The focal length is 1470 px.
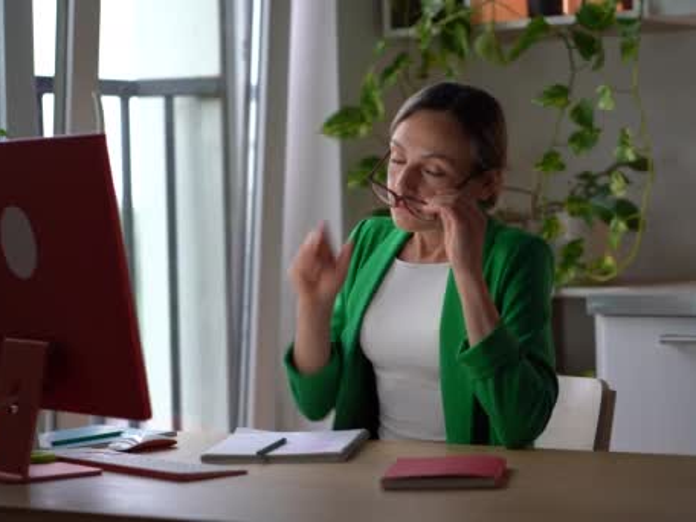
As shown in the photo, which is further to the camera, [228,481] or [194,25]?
[194,25]

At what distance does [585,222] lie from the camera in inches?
167

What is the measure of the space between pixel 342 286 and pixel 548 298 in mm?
366

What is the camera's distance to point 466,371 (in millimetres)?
2430

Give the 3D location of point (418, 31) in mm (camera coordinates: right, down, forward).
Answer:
(197, -638, 4082)

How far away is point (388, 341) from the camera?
2621mm

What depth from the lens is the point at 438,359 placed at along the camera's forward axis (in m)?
2.59

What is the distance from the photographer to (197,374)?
4055 millimetres

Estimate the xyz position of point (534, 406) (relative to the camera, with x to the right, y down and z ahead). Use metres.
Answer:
(0.30, 0.24, 2.38)

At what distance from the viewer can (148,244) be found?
3797 mm

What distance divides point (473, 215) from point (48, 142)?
71 cm

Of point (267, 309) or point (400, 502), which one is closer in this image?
point (400, 502)

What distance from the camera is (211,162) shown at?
4031mm

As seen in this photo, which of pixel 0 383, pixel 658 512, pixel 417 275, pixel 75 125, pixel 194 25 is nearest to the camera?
pixel 658 512

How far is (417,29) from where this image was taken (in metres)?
4.09

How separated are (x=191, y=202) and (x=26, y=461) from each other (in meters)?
1.83

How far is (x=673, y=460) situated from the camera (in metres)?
2.19

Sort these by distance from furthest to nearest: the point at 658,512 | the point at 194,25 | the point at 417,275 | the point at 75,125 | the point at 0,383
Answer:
the point at 194,25
the point at 75,125
the point at 417,275
the point at 0,383
the point at 658,512

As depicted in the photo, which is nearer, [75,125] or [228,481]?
[228,481]

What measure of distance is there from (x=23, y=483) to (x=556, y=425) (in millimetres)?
987

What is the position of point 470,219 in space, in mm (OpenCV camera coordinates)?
(201, -69, 2406)

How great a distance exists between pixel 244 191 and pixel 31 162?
2.00 meters

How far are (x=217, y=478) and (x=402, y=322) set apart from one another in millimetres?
581
